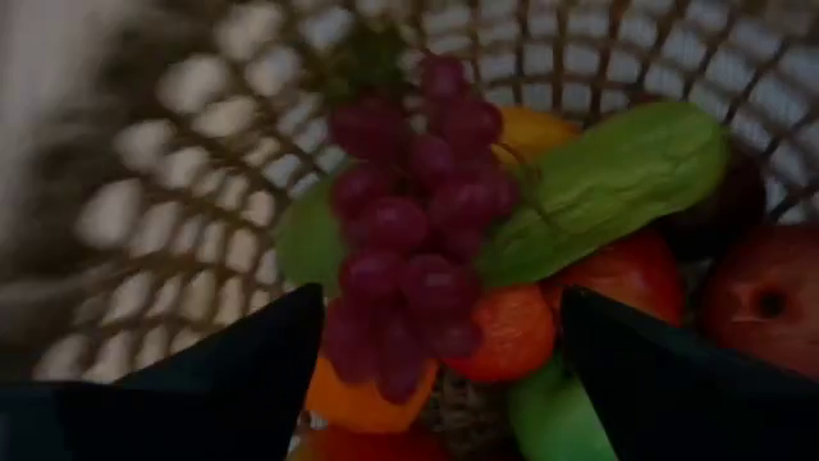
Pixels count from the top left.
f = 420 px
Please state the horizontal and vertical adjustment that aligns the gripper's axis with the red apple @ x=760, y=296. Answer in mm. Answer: 124mm to the right, 21mm down
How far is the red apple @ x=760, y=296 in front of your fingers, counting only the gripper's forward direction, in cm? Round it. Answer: ~4cm
